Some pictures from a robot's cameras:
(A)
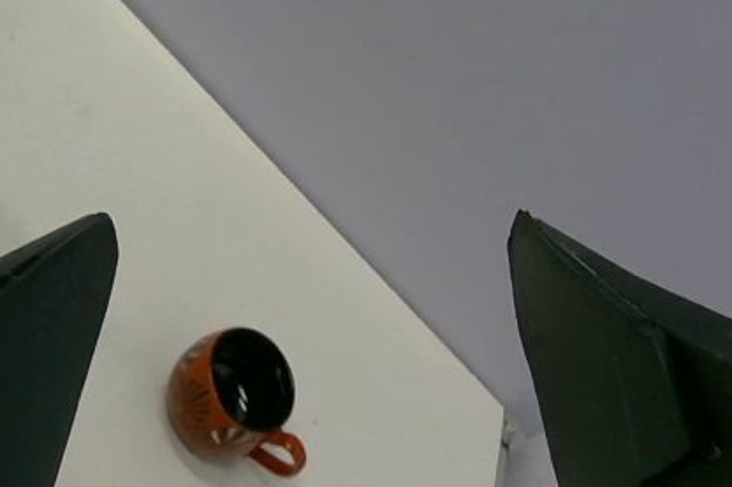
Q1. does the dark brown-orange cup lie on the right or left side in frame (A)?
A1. left

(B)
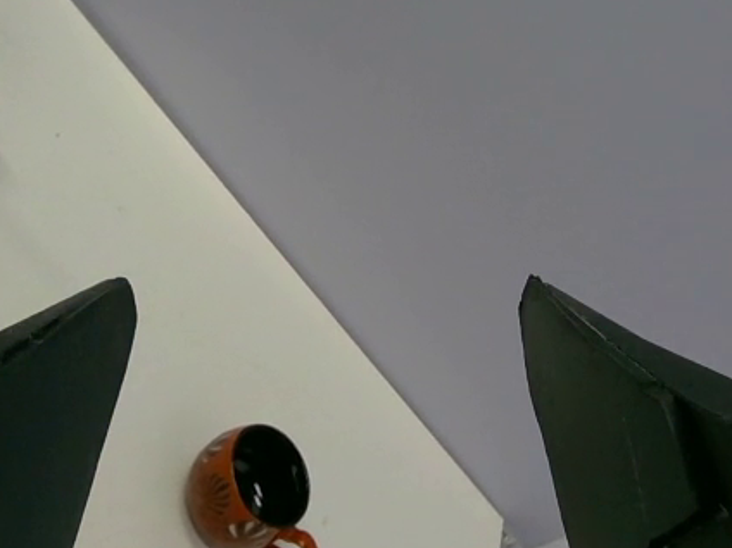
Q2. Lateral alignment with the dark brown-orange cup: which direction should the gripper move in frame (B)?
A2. left

